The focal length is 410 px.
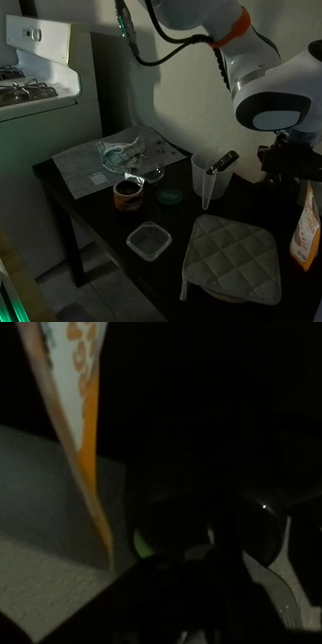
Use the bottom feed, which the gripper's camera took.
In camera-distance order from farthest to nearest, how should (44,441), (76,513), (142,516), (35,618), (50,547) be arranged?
(44,441) > (76,513) > (50,547) > (35,618) > (142,516)

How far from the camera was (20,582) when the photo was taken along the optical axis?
24.4cm

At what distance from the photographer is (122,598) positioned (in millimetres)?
104

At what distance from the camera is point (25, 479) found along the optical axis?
0.297 metres

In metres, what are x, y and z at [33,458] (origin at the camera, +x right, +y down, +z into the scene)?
(-0.095, -0.018, 0.313)

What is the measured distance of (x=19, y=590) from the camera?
0.240 meters

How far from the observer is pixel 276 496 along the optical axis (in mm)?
194

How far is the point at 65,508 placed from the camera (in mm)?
291

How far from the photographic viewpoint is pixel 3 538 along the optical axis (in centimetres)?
26.0

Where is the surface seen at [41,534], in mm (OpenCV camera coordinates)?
(-78, 34, 271)

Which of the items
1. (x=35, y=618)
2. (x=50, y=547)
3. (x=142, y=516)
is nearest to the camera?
(x=142, y=516)

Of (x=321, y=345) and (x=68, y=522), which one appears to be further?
(x=68, y=522)

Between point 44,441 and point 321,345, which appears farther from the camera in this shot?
point 44,441

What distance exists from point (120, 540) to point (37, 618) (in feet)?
0.247

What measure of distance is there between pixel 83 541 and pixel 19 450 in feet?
0.302

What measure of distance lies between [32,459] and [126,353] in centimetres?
10.8

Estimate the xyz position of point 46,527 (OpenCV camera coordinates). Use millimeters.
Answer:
(-76, 30, 275)

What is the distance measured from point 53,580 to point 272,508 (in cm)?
14.1

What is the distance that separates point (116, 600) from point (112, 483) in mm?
217

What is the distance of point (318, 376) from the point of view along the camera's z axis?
0.867 feet

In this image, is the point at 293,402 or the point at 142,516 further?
the point at 293,402

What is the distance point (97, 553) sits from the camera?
27.4 centimetres

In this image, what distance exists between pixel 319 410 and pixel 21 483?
0.217 m
